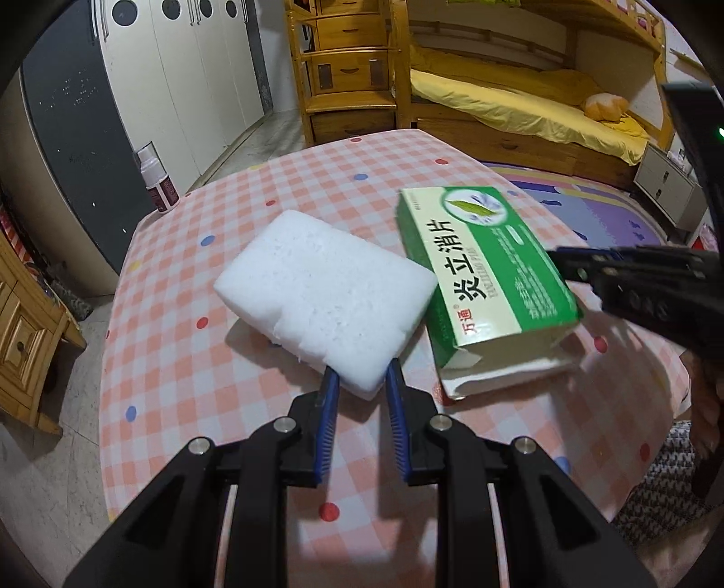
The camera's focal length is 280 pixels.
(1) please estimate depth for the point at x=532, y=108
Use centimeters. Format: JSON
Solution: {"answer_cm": 89.0}
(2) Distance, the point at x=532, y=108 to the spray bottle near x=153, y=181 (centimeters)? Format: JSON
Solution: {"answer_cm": 147.6}
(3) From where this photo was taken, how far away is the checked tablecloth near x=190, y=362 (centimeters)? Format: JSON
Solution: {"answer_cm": 15.0}
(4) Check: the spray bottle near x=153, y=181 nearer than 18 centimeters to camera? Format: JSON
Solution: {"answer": false}
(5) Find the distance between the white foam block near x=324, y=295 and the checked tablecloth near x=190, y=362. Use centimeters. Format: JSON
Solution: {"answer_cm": 10.2}
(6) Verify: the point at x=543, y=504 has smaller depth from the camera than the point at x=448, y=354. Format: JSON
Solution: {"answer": true}
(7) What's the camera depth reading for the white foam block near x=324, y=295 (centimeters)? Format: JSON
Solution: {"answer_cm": 12.8}
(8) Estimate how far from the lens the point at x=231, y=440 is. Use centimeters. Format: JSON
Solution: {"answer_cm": 12.1}
